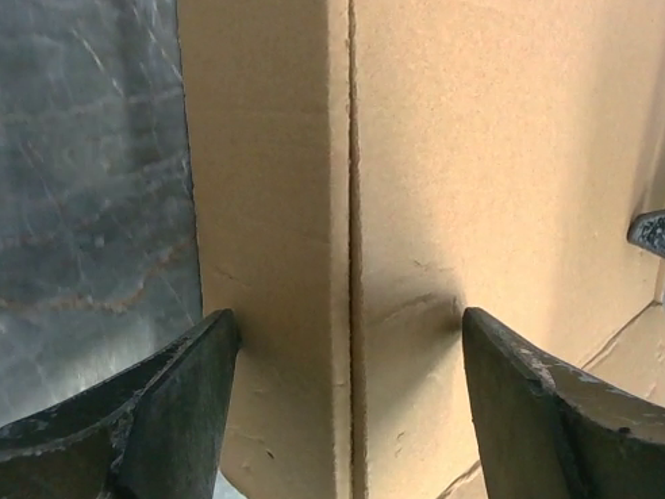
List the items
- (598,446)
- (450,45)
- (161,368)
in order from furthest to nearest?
(450,45), (161,368), (598,446)

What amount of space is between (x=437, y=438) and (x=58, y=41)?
0.144m

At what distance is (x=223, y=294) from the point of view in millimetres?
151

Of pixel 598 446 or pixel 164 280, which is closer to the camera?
pixel 598 446

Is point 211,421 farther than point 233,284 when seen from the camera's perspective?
No

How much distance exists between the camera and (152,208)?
0.489ft

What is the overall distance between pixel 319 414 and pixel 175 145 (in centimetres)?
8.3

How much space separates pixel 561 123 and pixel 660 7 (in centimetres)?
9.7

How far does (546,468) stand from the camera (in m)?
0.082

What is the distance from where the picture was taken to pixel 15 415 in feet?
0.446

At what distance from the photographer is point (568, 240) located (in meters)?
0.193

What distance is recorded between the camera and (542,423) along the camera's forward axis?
8.4 cm

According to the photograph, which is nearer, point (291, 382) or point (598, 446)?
point (598, 446)

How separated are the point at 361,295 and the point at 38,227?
0.264 feet

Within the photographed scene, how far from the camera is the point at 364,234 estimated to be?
0.377 feet

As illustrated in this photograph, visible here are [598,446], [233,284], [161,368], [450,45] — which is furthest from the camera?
[233,284]

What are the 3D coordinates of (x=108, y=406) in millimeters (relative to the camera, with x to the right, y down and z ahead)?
(-36, 25, 85)

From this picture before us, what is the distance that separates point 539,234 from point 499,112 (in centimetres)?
5.1

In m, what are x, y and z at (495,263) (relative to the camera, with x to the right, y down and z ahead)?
(0.049, 0.004, 0.158)

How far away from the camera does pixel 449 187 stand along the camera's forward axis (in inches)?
5.27

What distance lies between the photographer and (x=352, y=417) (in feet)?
0.431

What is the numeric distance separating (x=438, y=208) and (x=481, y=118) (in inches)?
1.11

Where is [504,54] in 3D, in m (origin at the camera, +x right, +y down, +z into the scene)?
(0.046, -0.052, 0.140)
